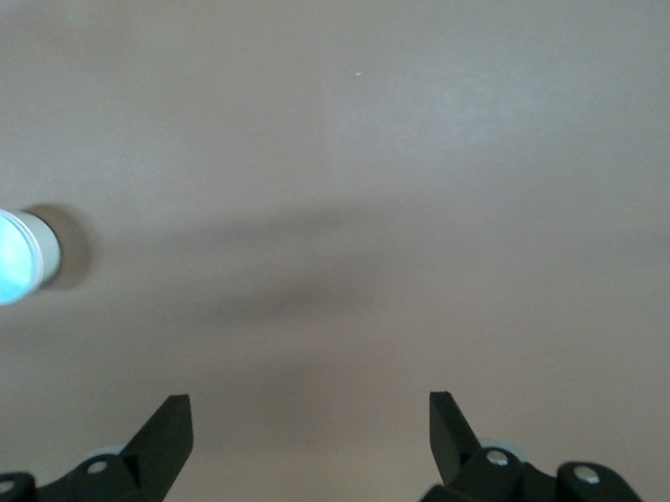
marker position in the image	no marker in this image
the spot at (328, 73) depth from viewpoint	0.458 m
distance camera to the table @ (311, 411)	0.563 m
